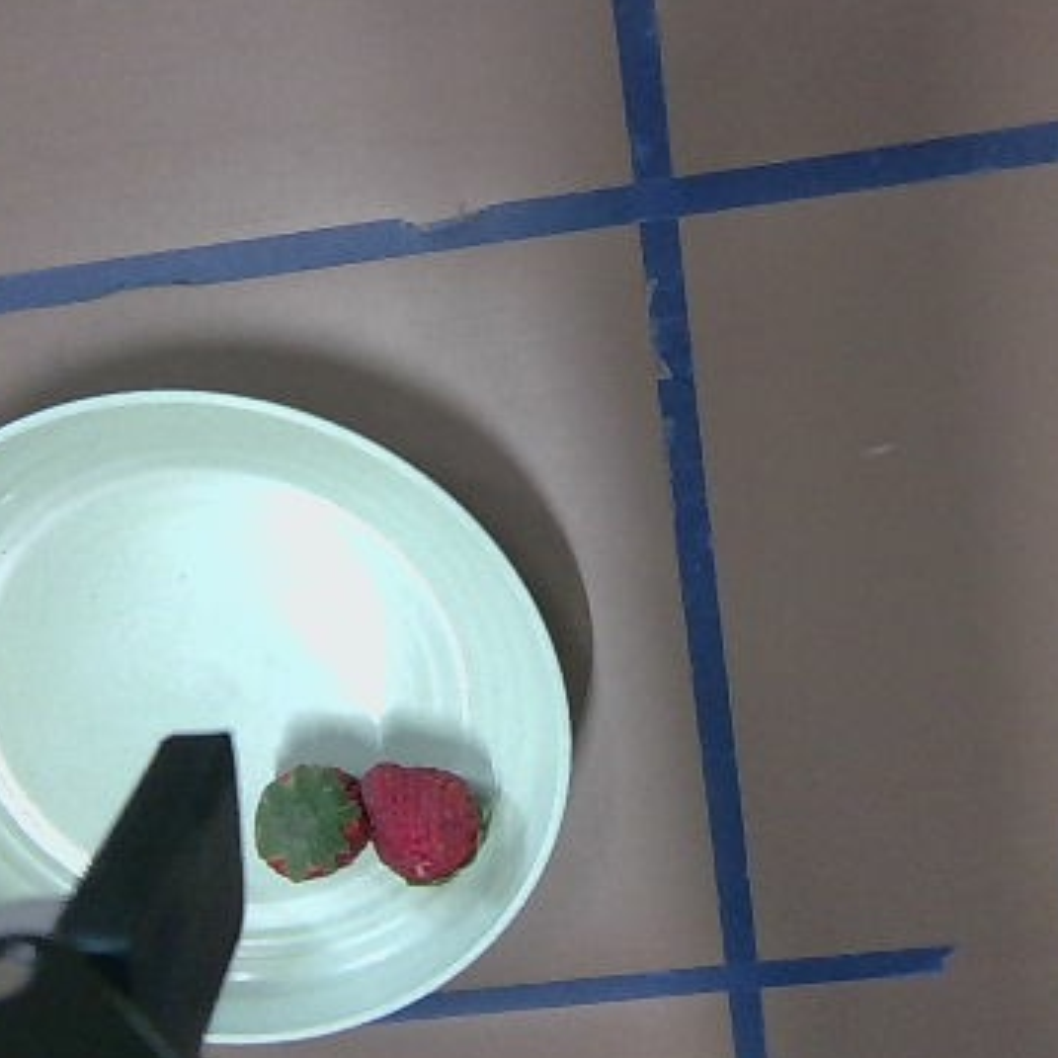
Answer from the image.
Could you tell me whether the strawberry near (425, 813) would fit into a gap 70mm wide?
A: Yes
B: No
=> A
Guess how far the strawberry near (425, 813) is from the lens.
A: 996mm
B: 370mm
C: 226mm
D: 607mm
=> B
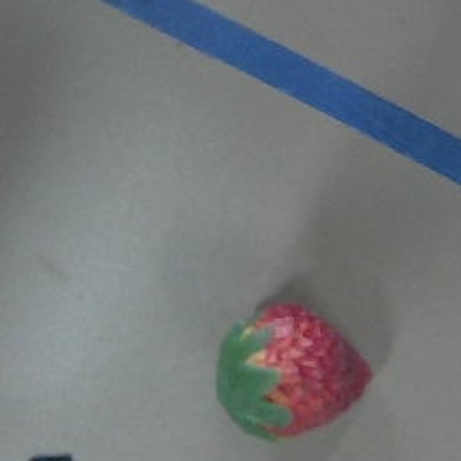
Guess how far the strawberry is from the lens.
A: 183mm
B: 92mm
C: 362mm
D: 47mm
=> A
